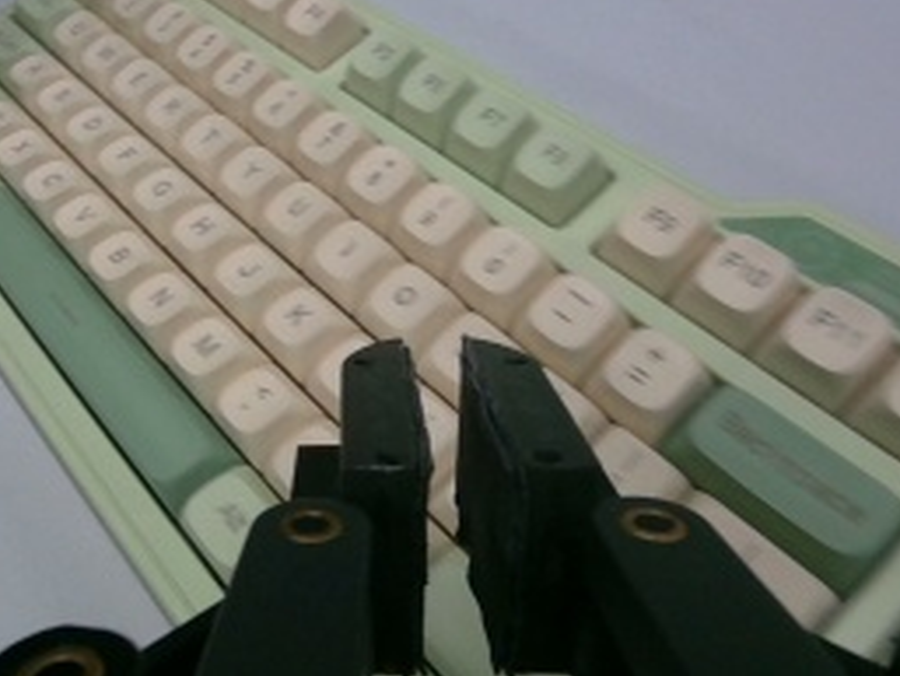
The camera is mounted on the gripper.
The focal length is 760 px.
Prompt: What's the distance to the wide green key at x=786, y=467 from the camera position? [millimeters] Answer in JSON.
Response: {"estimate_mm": 127}

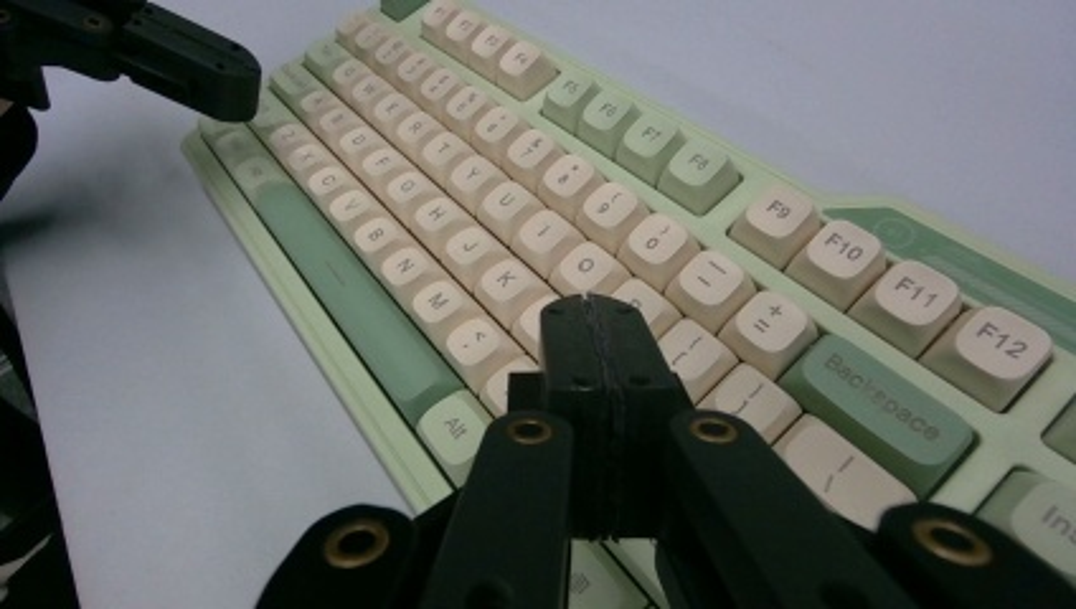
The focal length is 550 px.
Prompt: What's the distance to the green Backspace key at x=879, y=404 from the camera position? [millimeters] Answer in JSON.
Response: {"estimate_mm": 120}

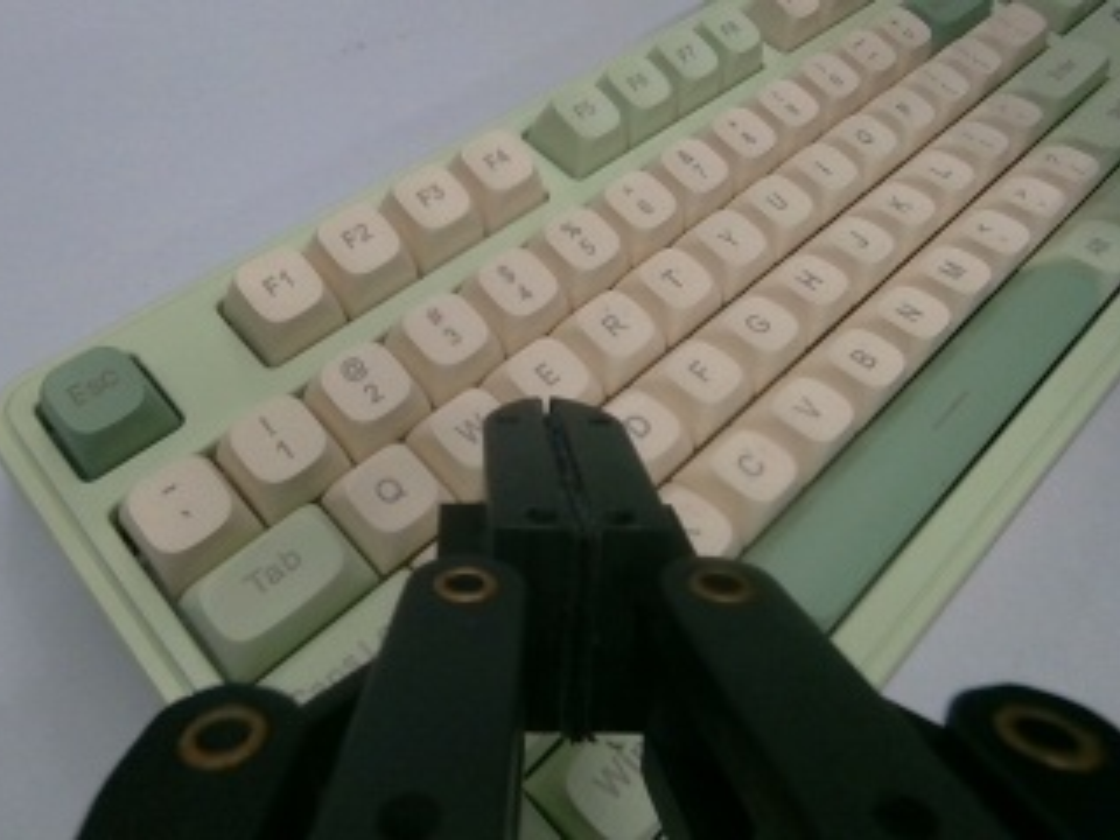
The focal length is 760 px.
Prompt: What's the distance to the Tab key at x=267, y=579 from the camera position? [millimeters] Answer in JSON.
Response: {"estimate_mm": 120}

